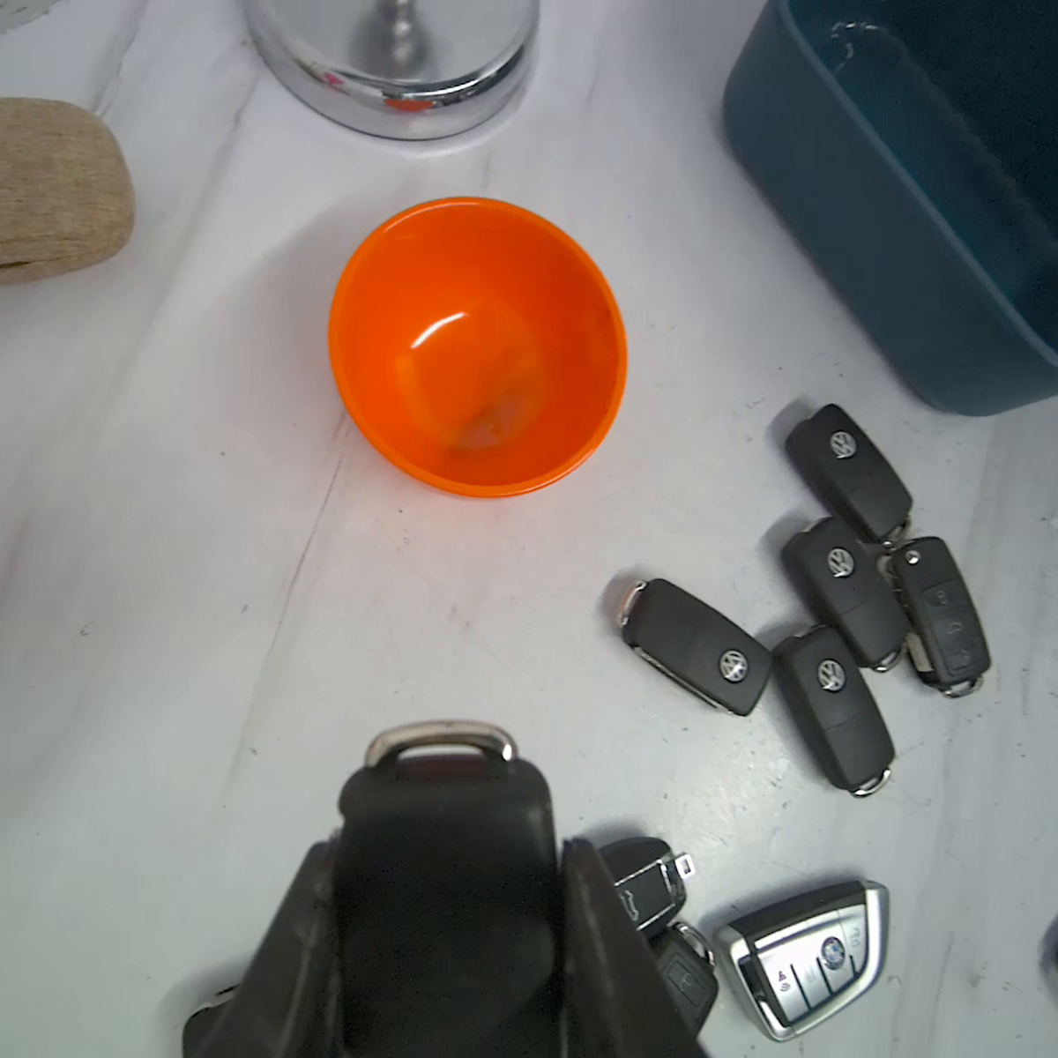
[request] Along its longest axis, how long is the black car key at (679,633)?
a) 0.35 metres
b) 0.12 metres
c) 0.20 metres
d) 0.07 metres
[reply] d
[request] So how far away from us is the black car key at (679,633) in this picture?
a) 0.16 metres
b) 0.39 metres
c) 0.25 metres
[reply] c
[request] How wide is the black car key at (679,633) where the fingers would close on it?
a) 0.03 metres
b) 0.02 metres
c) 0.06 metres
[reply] a
